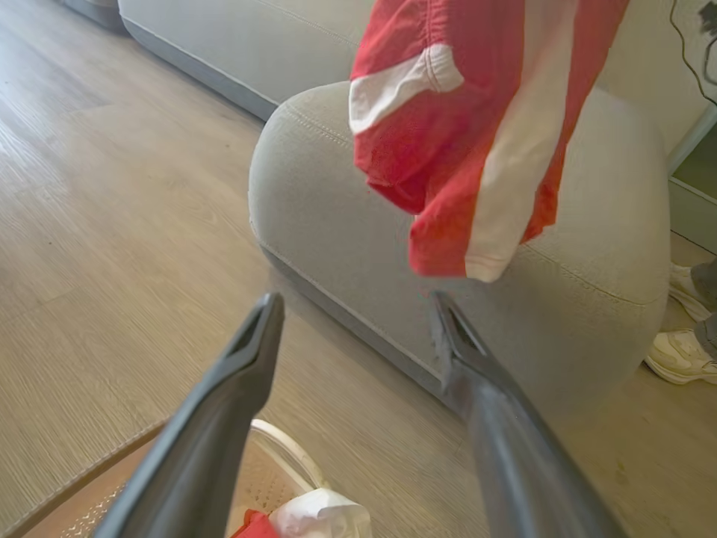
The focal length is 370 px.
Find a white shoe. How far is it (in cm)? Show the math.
Position in the image: (680, 361)
Opposite edges: (671, 382), (702, 348)
Size in the image = √((702 - 671)² + (382 - 348)²) = 46 px
Real size ≈ 9.5 cm
Distance from the camera = focal length × real size / size in the image = 370 × 9.5 / 46 = 76.4 cm
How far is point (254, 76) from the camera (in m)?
1.004
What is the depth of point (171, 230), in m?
0.731
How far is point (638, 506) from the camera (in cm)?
54.7
